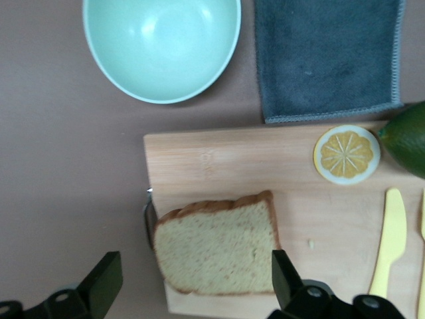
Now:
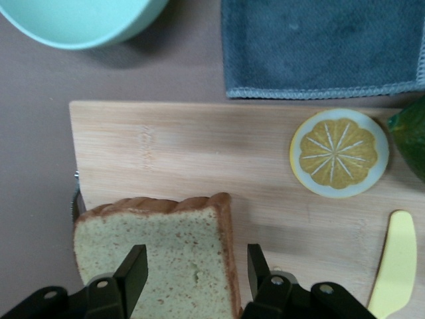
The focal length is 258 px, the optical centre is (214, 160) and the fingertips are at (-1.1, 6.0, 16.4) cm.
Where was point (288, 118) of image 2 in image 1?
[310, 134]
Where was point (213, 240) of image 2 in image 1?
[265, 225]
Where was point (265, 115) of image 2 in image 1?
[294, 133]
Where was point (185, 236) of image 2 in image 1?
[244, 224]
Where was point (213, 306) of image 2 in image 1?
[267, 274]
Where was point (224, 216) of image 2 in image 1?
[272, 207]
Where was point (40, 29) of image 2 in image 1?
[139, 91]
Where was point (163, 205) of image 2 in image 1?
[225, 204]
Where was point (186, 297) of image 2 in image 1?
[246, 270]
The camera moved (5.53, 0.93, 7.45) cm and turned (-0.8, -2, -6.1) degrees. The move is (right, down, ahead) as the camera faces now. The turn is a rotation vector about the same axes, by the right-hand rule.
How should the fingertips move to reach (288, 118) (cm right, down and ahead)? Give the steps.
In image 1: (310, 134)
Lens distortion: small
Corrected for the turn = (310, 134) rotated by (0.8, 2, 6.1) degrees = (323, 141)
Parallax in x = 323 - 288 = 35 px
Pixels from centre = 323 - 214 = 109 px
Depth = (focal length * move right - pixels from centre * move ahead) / parallax = (258 * 5.53 - 109 * 7.45) / 35 = (1426.74 - 812.05) / 35 = 614.69 / 35 = 17.6 cm
Right of the camera = (x - centre x) * depth / focal length = (288 - 214) * 17.6 / 258 = 5.0 cm
Down from the camera = (y - centre y) * depth / focal length = (118 - 160) * 17.6 / 258 = -2.9 cm
Offset = (right, down, depth) - fingertips = (5.0, -2.9, 17.6) - (-1.1, 6.0, 16.4) = (6.1, -8.9, 1.2) cm
If I closed now, would that point be between the fingertips? no
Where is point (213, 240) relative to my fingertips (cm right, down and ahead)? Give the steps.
In image 1: (265, 225)
Lens distortion: small
Corrected for the turn = (265, 225) rotated by (0.8, 2, 6.1) degrees = (267, 227)
Parallax in x = 267 - 213 = 54 px
Pixels from centre = 267 - 214 = 53 px
Depth = (focal length * move right - pixels from centre * move ahead) / parallax = (258 * 5.53 - 53 * 7.45) / 54 = (1426.74 - 394.85) / 54 = 1031.89 / 54 = 19.1 cm
Right of the camera = (x - centre x) * depth / focal length = (213 - 214) * 19.1 / 258 = -0.1 cm
Down from the camera = (y - centre y) * depth / focal length = (240 - 160) * 19.1 / 258 = 5.9 cm
Offset = (right, down, depth) - fingertips = (-0.1, 5.9, 19.1) - (-1.1, 6.0, 16.4) = (1.0, -0.1, 2.7) cm
If I closed now, would that point be between the fingertips? no
